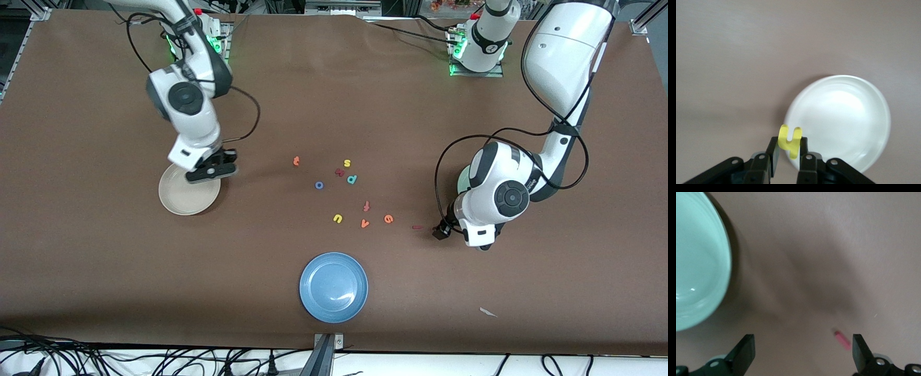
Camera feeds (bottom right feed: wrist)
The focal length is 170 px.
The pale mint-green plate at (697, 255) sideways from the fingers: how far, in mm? 133mm to the left
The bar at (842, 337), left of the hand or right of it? Right
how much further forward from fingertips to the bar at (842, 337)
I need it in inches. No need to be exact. 2in
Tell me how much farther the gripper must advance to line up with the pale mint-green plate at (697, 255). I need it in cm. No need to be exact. 4cm
